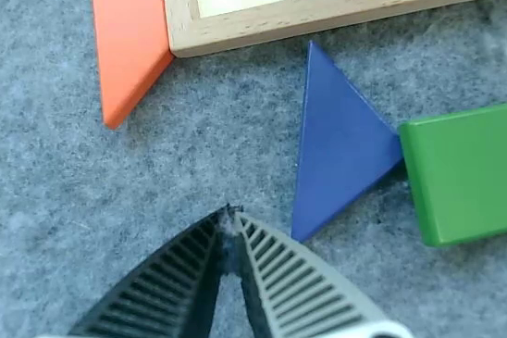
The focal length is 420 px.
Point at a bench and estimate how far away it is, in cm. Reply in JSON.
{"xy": [43, 203], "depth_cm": 15.3}
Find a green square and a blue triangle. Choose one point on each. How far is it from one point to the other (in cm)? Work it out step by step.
Green square: at (474, 169), depth ≈ 11.3 cm
Blue triangle: at (340, 152), depth ≈ 12.5 cm
Gap in the image plane ≈ 3.3 cm
Depth gap = 12.5 - 11.3 = 1.2 cm
Straight-line distance = √(gap in the image plane² + depth gap²) = √(3.3² + 1.2²) = 3.5 cm
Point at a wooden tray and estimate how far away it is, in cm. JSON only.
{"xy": [329, 17], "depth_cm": 13.3}
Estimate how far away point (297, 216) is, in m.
0.127
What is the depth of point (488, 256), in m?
0.123
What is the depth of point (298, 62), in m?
0.141
